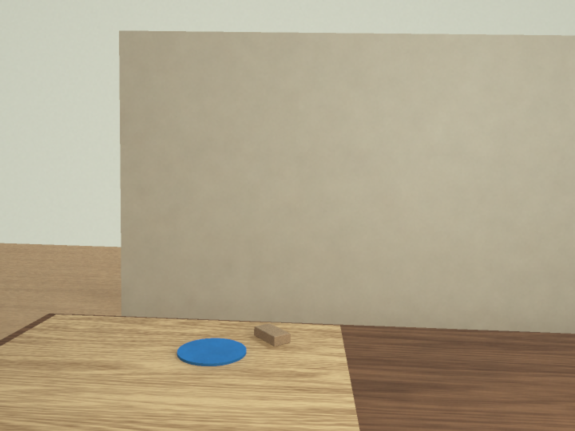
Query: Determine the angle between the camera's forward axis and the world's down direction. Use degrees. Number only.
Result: 85
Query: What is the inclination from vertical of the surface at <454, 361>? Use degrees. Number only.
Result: 90
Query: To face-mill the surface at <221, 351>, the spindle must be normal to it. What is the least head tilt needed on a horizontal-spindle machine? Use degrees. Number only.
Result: 90
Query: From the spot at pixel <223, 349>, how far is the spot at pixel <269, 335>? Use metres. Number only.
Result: 0.075
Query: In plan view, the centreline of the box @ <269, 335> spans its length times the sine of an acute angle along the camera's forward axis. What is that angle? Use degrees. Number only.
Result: 55
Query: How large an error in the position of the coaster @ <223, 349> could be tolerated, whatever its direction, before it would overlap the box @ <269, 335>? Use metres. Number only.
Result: 0.039
